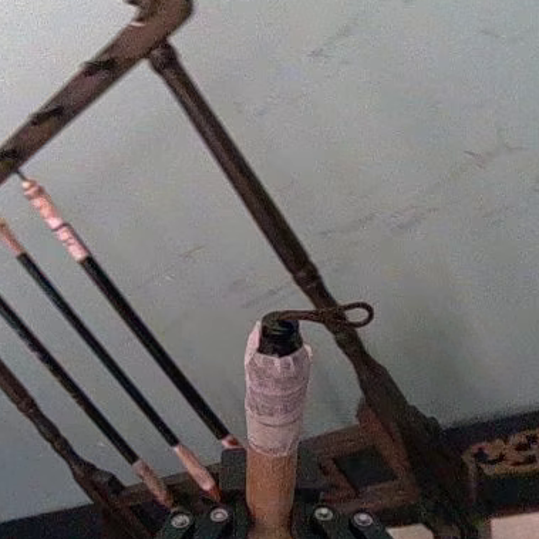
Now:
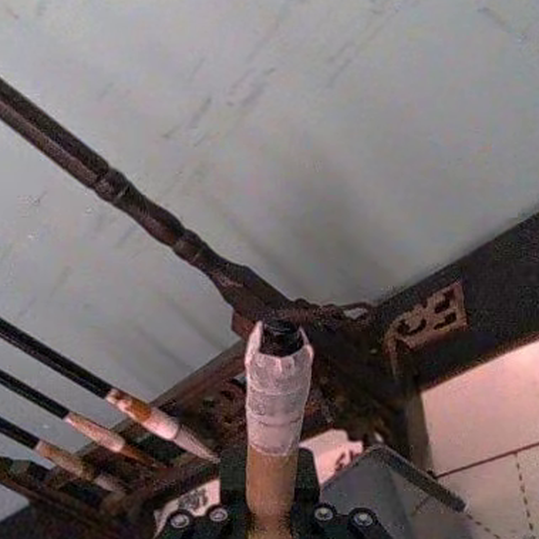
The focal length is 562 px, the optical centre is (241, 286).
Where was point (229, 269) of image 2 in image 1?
[372, 366]
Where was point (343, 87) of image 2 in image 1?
[490, 239]
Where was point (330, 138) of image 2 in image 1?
[464, 275]
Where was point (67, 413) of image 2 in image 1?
[177, 443]
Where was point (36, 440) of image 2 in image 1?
[136, 458]
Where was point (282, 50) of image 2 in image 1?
[448, 196]
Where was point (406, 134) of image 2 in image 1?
[531, 290]
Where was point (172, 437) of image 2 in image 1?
hidden
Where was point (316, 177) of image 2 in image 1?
[440, 302]
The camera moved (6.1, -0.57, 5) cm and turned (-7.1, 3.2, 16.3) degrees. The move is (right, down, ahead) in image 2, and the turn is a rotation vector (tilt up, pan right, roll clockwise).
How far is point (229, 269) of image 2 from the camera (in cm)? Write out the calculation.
Same point in image 1: (372, 366)
Lens distortion: small
Corrected for the turn = (372, 366) rotated by (7.1, -3.2, -16.3) degrees = (346, 261)
Disparity in x = 346 - 229 = 117 px
Pixels from centre = 346 - 241 = 105 px
Depth = (focal length * move right - pixels from centre * move ahead) / disparity = (562 * 6.1 - 105 * 5) / 117 = (3428.2 - 525) / 117 = 2903.2 / 117 = 24.8 cm
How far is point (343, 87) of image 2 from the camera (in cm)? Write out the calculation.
Same point in image 1: (490, 239)
Lens distortion: small
Corrected for the turn = (490, 239) rotated by (7.1, -3.2, -16.3) degrees = (427, 106)
Disparity in x = 427 - 343 = 84 px
Pixels from centre = 427 - 241 = 186 px
Depth = (focal length * move right - pixels from centre * move ahead) / disparity = (562 * 6.1 - 186 * 5) / 84 = (3428.2 - 930) / 84 = 2498.2 / 84 = 29.7 cm
